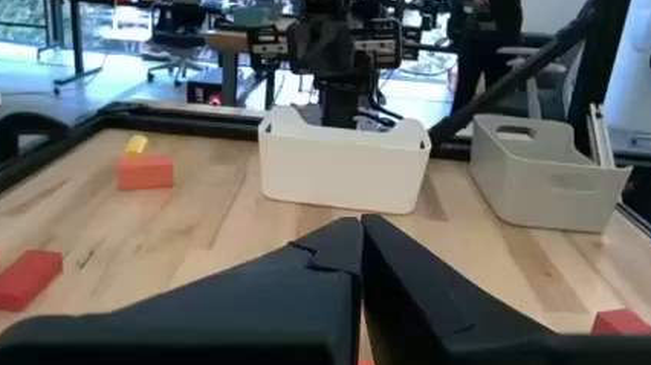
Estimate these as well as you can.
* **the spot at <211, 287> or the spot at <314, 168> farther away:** The spot at <314, 168>.
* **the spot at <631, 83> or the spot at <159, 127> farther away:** The spot at <631, 83>.
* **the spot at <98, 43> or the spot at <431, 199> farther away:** The spot at <98, 43>.
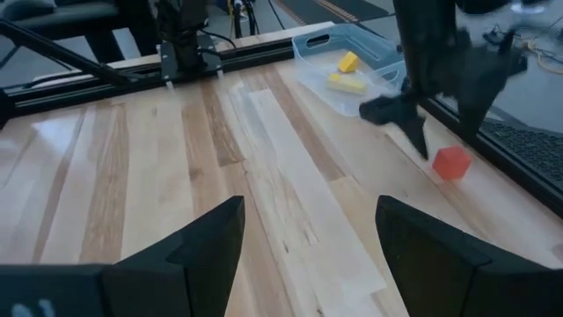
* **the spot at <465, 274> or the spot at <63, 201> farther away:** The spot at <63, 201>.
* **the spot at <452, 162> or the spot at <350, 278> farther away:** The spot at <452, 162>.
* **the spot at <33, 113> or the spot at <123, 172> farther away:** The spot at <33, 113>.
